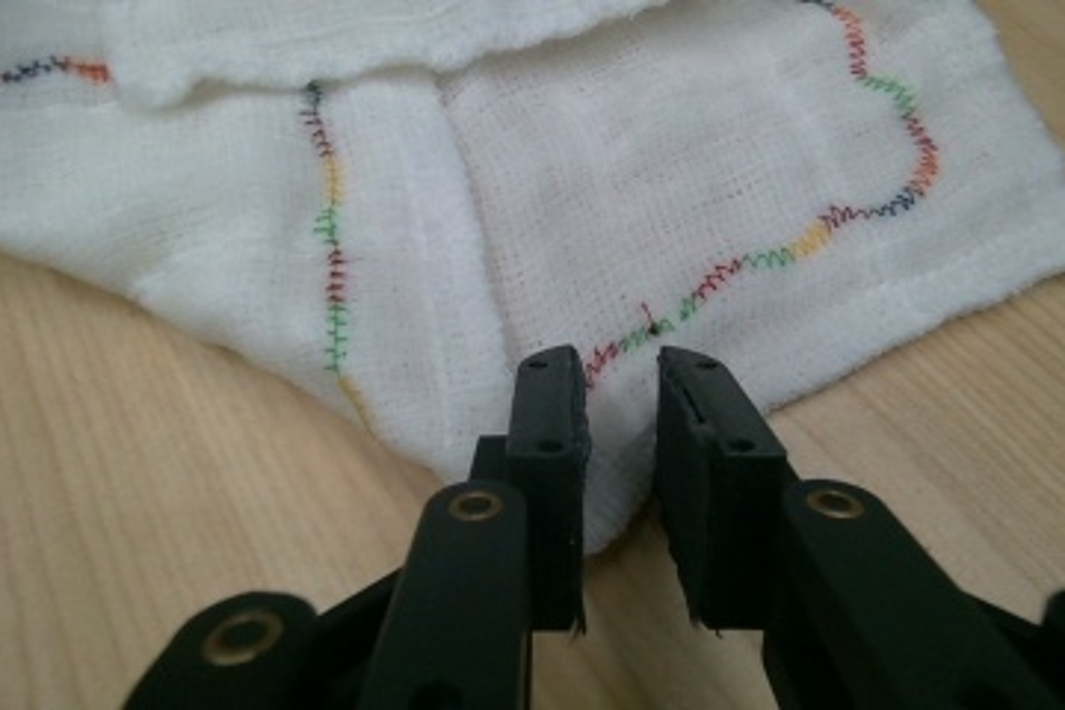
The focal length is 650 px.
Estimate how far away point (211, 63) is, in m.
0.121
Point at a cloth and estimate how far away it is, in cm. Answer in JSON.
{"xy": [744, 181], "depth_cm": 13.4}
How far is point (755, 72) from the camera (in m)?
0.146
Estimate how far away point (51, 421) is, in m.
0.113
